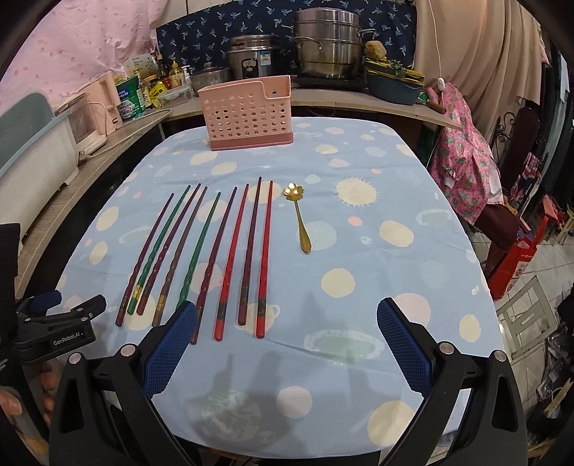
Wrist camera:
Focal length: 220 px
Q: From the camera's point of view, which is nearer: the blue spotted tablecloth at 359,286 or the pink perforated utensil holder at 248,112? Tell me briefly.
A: The blue spotted tablecloth, I think.
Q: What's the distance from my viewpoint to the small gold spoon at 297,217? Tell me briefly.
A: Looks like 29cm.
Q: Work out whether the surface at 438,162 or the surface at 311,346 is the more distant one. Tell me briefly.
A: The surface at 438,162, by depth.
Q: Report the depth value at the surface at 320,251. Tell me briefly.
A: Approximately 26cm.
